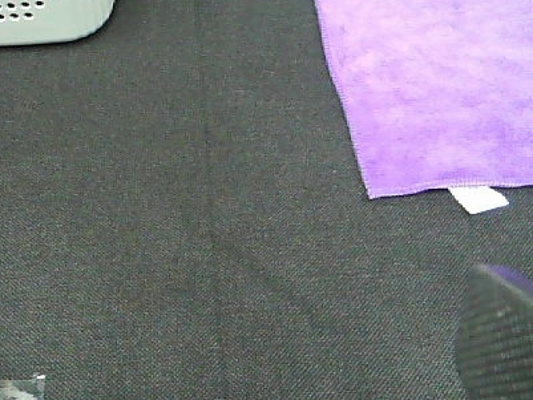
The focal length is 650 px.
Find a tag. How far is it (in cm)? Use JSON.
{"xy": [476, 200], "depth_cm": 43.3}
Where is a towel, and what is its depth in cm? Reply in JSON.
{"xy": [473, 19], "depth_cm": 53.9}
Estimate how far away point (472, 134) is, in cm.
46.8
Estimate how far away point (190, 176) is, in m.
0.447
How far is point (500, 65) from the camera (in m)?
0.509
